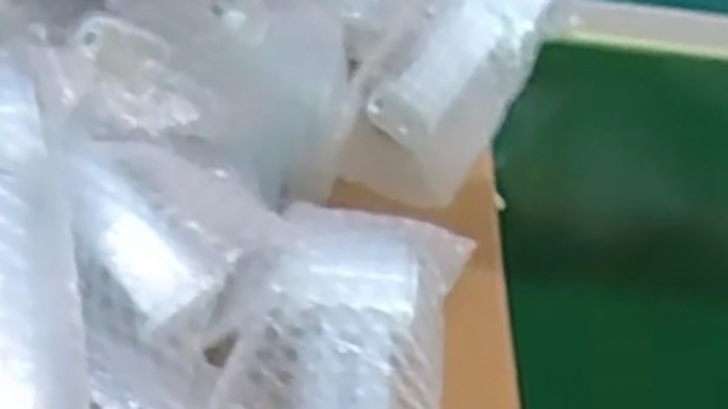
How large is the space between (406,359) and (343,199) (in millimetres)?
165

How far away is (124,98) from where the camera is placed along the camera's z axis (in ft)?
1.432

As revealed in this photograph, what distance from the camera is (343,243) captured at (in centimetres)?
46.4

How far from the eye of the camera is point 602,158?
137.6 centimetres

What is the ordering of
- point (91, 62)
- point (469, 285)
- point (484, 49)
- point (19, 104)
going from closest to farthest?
point (19, 104), point (91, 62), point (469, 285), point (484, 49)

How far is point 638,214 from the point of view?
4.512 ft

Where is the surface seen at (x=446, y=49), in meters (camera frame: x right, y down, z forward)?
(0.044, -0.083, 0.621)

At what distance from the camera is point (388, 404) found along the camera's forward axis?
42.9 cm

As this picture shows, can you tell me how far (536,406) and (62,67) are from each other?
114.2 centimetres

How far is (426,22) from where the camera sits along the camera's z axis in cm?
61.6

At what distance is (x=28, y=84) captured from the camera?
1.308 ft

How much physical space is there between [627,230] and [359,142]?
82.9 centimetres

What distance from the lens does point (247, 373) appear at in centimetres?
40.7

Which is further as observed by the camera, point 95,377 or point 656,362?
point 656,362

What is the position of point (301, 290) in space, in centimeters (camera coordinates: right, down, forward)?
(-2.4, 3.3, 43.7)

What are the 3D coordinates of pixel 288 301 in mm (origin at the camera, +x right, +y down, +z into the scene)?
(-29, 37, 434)

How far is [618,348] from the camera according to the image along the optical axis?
142.2 centimetres

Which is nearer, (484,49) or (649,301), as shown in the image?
(484,49)

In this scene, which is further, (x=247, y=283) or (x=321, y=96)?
(x=321, y=96)

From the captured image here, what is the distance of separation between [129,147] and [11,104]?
66 millimetres

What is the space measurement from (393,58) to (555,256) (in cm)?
88.6

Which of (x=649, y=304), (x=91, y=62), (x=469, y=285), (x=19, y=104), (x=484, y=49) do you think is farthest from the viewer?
(x=649, y=304)

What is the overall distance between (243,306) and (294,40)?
0.189 meters
